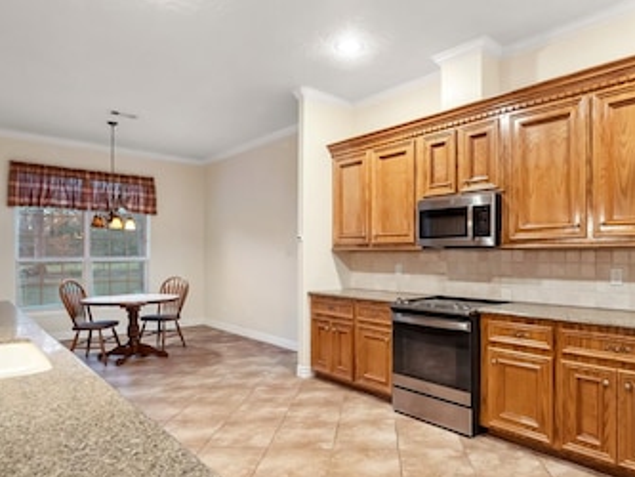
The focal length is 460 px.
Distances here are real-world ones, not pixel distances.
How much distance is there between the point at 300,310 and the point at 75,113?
11.3 feet

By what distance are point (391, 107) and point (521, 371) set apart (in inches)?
110

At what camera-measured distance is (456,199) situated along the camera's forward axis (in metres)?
3.21

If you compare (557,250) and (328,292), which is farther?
(328,292)

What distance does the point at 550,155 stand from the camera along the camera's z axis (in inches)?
109

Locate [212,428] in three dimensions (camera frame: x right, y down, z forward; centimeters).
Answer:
(-69, 131, 318)

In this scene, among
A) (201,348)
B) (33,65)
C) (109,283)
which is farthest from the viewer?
(109,283)

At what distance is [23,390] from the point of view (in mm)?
1219

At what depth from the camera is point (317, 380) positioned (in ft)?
14.0

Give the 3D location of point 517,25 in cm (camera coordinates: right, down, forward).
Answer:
(141, -146, 308)

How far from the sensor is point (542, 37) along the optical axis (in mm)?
3152

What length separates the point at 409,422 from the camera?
3.12m

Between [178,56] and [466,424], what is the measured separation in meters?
3.51

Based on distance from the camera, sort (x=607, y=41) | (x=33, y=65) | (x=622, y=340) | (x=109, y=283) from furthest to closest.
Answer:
(x=109, y=283) → (x=33, y=65) → (x=607, y=41) → (x=622, y=340)

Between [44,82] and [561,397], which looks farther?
[44,82]

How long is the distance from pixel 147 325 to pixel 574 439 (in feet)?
19.9

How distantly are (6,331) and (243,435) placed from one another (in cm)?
154

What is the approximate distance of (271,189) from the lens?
19.9 ft

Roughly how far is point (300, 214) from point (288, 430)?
208cm

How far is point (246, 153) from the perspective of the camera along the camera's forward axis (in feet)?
21.7

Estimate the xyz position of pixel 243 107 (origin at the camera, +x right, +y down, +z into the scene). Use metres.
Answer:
(-0.75, -1.39, 5.08)

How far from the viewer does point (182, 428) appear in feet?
10.5

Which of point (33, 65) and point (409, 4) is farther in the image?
point (33, 65)
